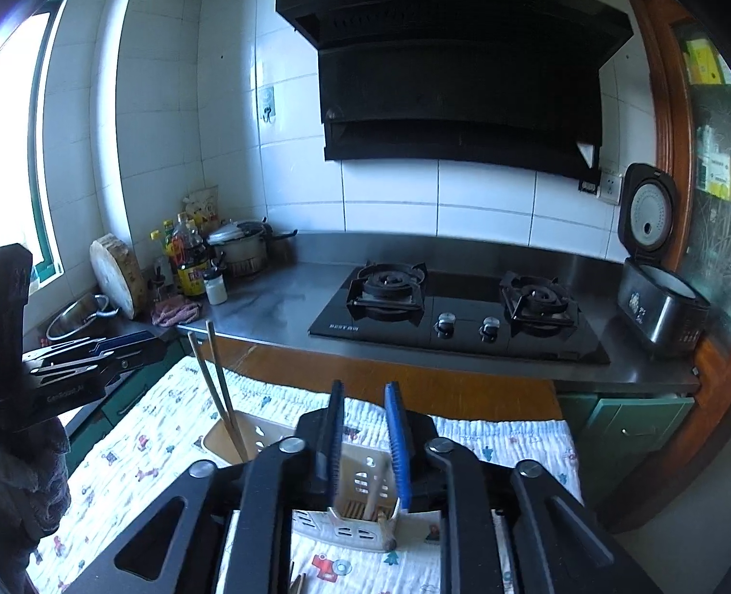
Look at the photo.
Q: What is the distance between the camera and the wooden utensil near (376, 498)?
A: The wooden utensil near (376, 498) lies at roughly 267 mm from the camera.
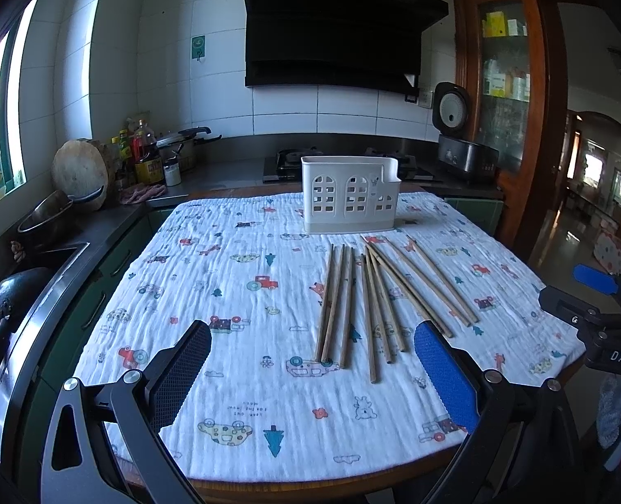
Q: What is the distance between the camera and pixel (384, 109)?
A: Pixel (384, 109) lies at roughly 1191 mm from the camera.
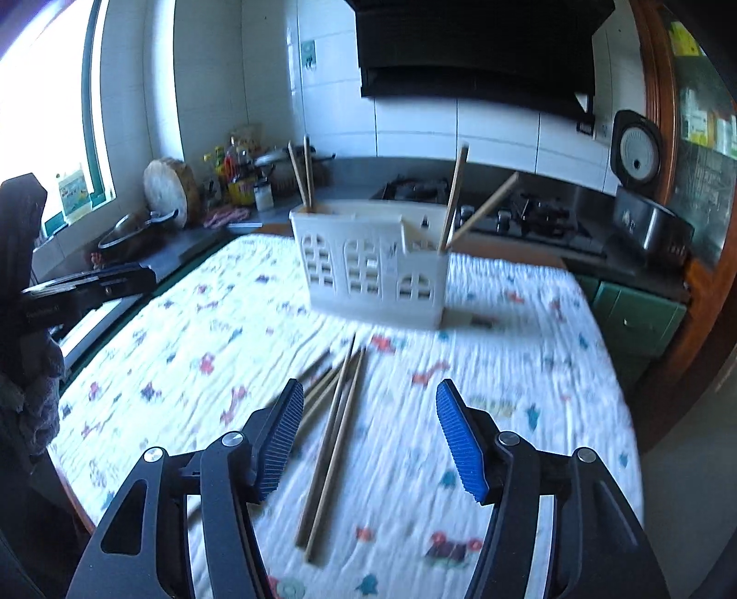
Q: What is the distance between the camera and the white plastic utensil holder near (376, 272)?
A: The white plastic utensil holder near (376, 272) lies at roughly 328 mm from the camera.
